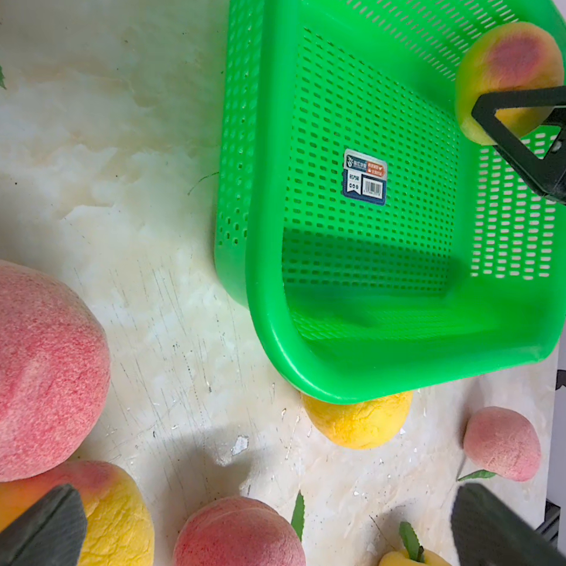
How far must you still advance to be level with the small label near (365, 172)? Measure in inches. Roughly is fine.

10 in

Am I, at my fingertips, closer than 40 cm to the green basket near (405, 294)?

yes

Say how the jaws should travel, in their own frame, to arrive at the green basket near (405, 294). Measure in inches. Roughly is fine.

right 5 in, down 3 in, forward 10 in

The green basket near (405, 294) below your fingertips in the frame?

no

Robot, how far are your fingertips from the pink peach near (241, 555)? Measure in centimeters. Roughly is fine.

13 cm

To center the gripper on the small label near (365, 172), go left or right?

right

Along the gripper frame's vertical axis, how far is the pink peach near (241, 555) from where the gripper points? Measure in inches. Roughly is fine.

down 5 in

